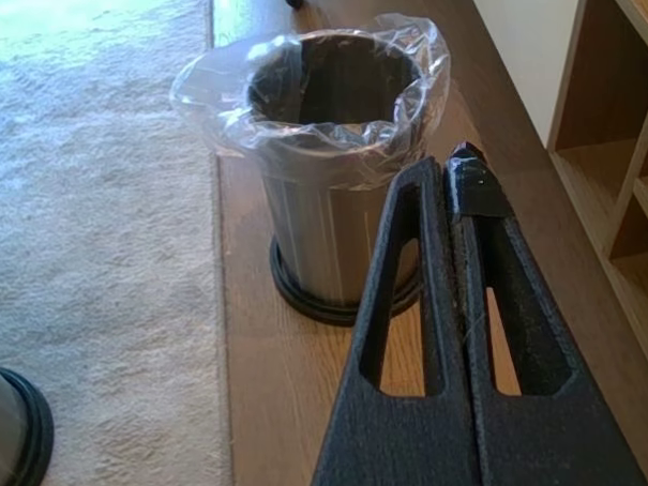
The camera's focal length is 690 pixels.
How far off is the spot at column 168, row 172 from whoever took this picture? Tell me briefly.
=> Depth: 109.6 centimeters.
Need the farther of the spot at column 34, row 1 and the spot at column 555, row 148 from the camera. Tell me briefly.
=> The spot at column 34, row 1 is further.
Is it the spot at column 14, row 367 or the spot at column 181, row 44 that's farther from the camera? Tell me briefly.
=> The more distant is the spot at column 181, row 44.
Which one is closer up, the spot at column 114, row 178 or the spot at column 93, row 63? Tell me briefly.
=> The spot at column 114, row 178 is closest.
Straight-line distance, the spot at column 114, row 178 to the spot at column 181, row 44? Tell me briefly.
=> 33.7 centimeters
